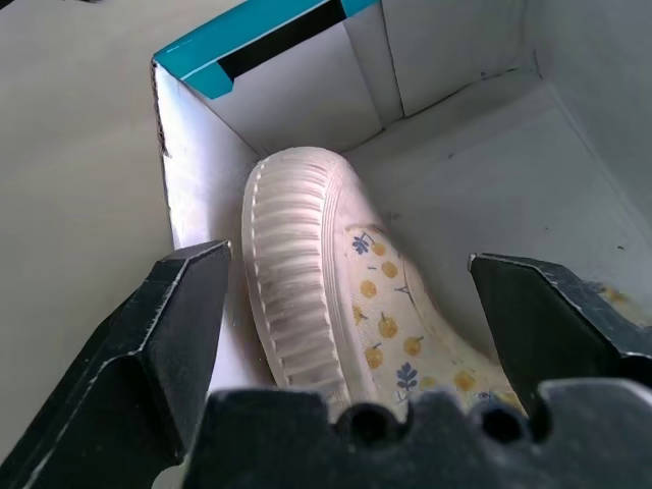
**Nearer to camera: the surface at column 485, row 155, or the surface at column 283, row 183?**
the surface at column 283, row 183

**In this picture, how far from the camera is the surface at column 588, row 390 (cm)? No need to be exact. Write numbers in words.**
five centimetres

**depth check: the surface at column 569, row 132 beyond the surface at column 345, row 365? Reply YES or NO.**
YES

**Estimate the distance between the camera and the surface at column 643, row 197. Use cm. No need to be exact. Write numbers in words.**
fifteen centimetres

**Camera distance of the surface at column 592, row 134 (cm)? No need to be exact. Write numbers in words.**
sixteen centimetres

